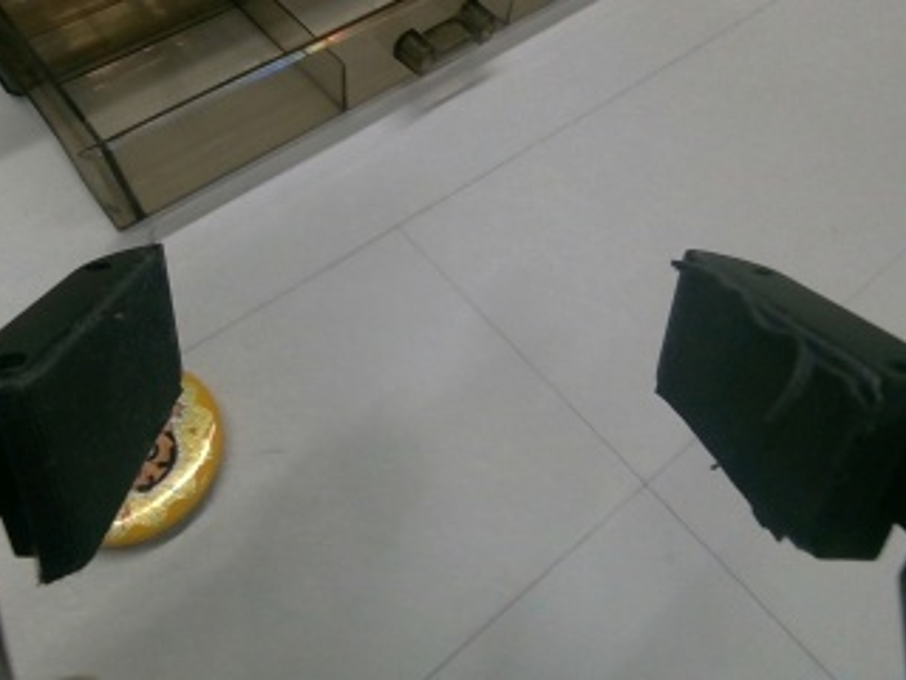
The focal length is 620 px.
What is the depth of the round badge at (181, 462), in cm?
13.4
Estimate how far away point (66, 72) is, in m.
0.20
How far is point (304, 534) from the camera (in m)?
0.13
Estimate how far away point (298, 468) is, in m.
0.14
